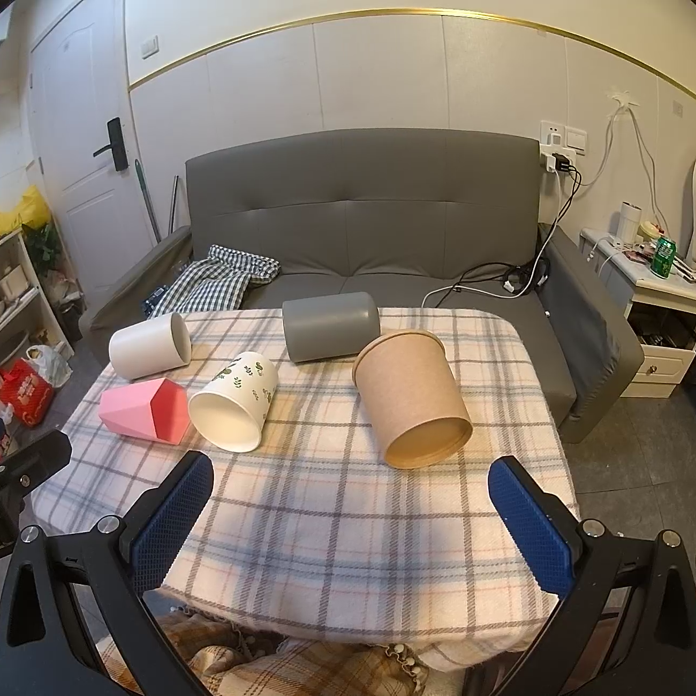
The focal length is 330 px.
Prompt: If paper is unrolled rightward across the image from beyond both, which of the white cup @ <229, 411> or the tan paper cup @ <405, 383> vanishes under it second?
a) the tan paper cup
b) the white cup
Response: a) the tan paper cup

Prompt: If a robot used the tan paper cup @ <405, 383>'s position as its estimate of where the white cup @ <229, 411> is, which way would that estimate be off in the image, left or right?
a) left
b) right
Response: b) right

